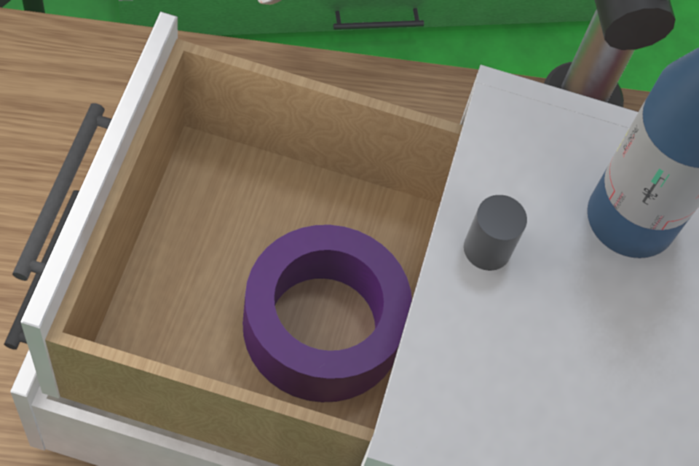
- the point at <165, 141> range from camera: 36.7 inches
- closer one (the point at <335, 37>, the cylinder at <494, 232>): the cylinder at <494, 232>
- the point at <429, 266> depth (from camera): 31.3 inches
